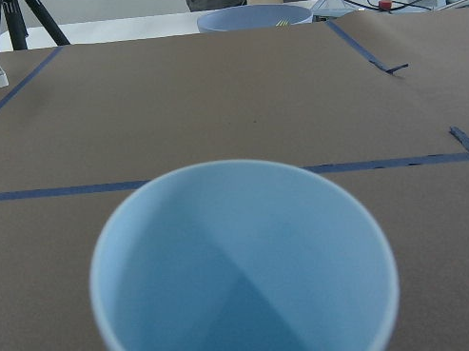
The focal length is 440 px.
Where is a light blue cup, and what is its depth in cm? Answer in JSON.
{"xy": [227, 255], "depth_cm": 17.5}
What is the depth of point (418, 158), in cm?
30.3
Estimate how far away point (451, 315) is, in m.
0.190
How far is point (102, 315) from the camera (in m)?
0.123
